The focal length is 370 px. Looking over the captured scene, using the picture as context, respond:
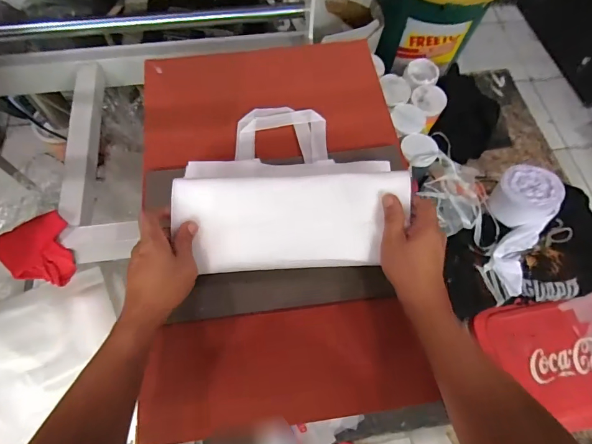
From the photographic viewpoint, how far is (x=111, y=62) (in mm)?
785

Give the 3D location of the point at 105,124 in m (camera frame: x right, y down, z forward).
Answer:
(-0.588, -0.300, 1.121)

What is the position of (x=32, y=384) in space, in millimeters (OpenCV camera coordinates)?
(-460, 284, 627)

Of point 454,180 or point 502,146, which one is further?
point 502,146

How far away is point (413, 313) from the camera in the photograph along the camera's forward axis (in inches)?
16.14

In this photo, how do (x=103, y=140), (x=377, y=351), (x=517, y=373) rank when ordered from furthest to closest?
1. (x=103, y=140)
2. (x=517, y=373)
3. (x=377, y=351)

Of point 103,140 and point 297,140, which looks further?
point 103,140

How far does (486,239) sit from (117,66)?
3.249 feet

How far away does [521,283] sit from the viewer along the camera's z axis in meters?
0.94

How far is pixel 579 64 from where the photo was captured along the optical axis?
66.96 inches

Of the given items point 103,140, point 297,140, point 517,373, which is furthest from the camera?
point 103,140

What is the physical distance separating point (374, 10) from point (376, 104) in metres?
0.93

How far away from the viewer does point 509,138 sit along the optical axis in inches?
46.07

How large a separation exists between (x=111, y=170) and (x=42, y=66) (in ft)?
1.15

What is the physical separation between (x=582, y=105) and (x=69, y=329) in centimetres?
212.4

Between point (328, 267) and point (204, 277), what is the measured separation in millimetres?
159

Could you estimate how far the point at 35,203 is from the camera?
114.1 centimetres

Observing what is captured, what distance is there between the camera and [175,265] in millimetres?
409

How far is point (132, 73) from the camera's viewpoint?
0.81m

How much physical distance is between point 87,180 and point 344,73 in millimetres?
508

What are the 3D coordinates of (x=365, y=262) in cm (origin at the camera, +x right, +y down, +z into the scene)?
(8.7, 5.1, 46.3)

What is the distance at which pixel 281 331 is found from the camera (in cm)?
47.8
